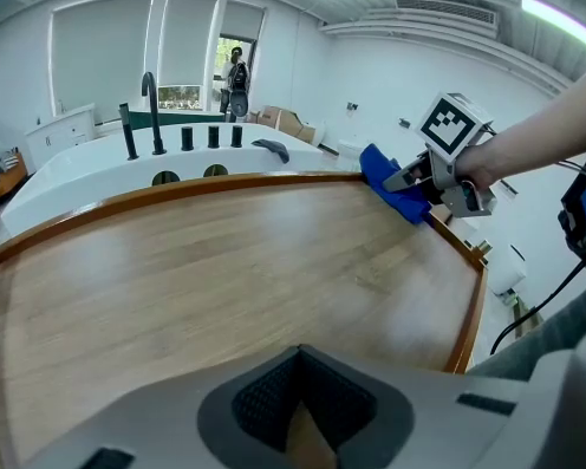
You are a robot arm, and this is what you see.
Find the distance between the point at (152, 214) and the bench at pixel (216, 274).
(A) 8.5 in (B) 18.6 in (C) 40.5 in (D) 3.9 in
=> D
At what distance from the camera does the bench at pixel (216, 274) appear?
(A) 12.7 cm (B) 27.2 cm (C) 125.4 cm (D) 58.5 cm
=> A
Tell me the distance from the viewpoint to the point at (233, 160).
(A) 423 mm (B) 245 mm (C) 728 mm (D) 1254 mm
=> C
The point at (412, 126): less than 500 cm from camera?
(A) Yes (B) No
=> A
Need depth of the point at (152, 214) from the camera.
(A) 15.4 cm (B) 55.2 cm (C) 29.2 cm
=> A
